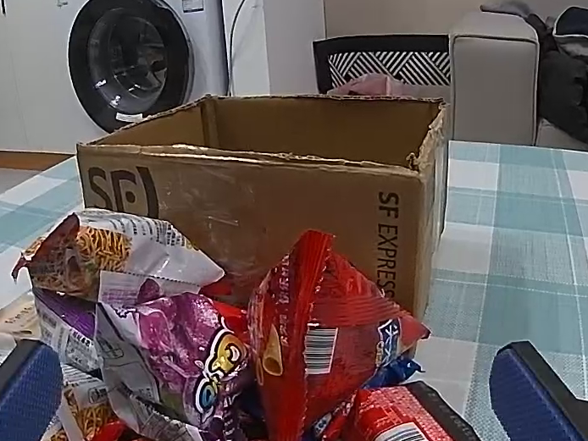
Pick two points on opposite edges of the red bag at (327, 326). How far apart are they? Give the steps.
Actual size ≈ 5.9 cm
Edge pixels: (262, 401), (368, 280)
Apparent size = √((368 − 262)² + (401 − 280)²) = 161 px
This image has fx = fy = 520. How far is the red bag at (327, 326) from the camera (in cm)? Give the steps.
Depth = focal length × actual size / apparent size = 520 × 5.9 / 161 = 19.1 cm
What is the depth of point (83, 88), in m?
1.63
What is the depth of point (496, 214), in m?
0.39
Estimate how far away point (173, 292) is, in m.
0.21
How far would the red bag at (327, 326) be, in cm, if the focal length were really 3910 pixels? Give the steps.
Depth = focal length × actual size / apparent size = 3910 × 5.9 / 161 = 143.3 cm
